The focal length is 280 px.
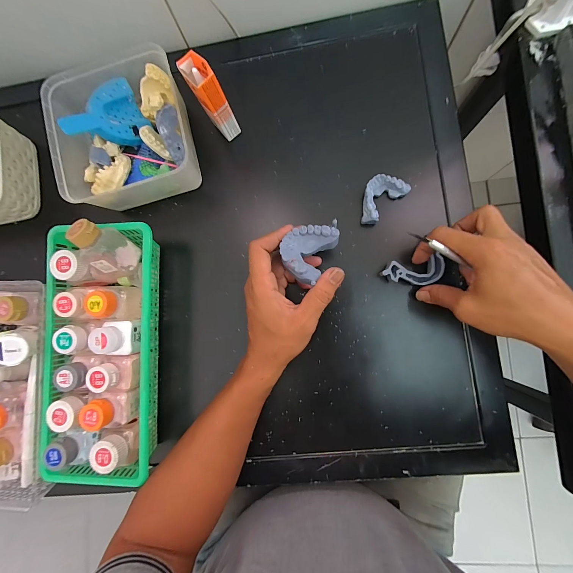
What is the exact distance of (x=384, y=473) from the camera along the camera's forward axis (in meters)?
0.334

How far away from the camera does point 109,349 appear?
311 mm

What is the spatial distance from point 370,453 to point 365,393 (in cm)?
7.1

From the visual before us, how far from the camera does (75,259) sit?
31.9cm

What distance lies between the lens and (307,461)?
34.7 cm

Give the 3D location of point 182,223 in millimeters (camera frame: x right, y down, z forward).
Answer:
(-149, -90, 398)

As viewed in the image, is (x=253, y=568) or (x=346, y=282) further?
(x=346, y=282)

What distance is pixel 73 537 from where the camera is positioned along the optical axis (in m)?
0.612

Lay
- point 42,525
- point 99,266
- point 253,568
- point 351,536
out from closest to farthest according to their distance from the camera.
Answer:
point 253,568, point 351,536, point 99,266, point 42,525

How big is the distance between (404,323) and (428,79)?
0.316m

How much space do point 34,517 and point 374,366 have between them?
76.6 centimetres

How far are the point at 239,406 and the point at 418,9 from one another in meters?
0.547

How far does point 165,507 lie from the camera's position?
28.5cm

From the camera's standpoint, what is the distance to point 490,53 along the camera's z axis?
33.3 centimetres

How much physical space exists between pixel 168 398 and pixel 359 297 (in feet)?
0.982

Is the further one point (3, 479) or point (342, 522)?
point (3, 479)

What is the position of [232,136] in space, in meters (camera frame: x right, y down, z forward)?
(-0.074, -0.204, 0.379)

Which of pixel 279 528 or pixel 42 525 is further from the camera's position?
pixel 42 525

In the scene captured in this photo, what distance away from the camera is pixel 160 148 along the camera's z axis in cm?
35.6

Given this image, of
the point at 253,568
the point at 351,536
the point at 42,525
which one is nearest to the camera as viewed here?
the point at 253,568

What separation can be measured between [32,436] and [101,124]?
0.379m

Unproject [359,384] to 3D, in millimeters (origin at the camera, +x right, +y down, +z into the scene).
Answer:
(91, 123, 348)

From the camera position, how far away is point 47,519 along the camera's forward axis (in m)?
0.589
